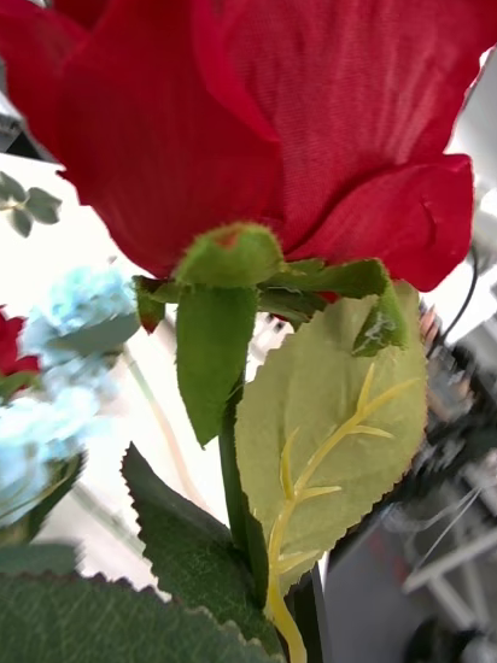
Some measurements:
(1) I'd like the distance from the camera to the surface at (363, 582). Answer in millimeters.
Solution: Close to 2217 millimeters.
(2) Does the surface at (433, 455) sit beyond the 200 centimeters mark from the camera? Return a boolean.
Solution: false
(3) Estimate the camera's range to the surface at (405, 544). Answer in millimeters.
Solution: It's 2898 millimeters away.
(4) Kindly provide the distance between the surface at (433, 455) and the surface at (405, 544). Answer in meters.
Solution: roughly 2.196 meters
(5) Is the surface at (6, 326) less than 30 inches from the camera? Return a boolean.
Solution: true
